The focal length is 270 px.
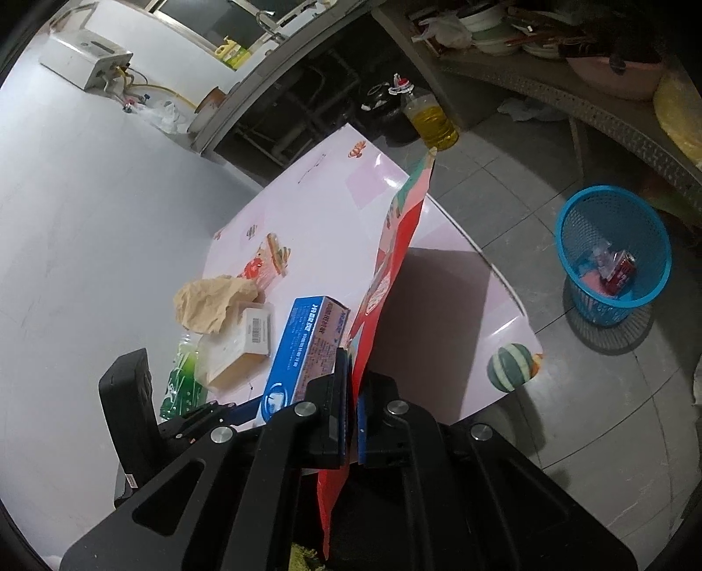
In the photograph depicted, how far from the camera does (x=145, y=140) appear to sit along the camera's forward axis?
74.8 cm

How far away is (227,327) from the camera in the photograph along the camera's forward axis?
340 mm

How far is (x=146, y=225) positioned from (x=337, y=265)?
71.2 cm

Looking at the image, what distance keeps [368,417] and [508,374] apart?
0.352 feet

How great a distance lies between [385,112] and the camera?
1031mm

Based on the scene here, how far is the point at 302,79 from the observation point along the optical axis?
108.7cm

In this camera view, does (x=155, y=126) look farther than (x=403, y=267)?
Yes

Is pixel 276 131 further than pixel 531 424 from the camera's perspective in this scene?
Yes

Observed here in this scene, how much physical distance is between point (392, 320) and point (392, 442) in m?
0.148

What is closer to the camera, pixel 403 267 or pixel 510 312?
pixel 510 312

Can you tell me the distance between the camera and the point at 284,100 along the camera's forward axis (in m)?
1.200

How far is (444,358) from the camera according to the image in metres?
0.171

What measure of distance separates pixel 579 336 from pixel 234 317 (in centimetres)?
66.6

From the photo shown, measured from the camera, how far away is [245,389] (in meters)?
0.312

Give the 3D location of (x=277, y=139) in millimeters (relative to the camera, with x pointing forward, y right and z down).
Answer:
(1490, -454, -959)

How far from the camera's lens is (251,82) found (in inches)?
33.25

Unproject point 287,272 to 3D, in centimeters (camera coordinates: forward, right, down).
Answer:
(36.7, -8.5, -2.4)

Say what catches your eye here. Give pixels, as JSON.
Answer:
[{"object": "round blue plastic mesh basket", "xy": [614, 229]}]
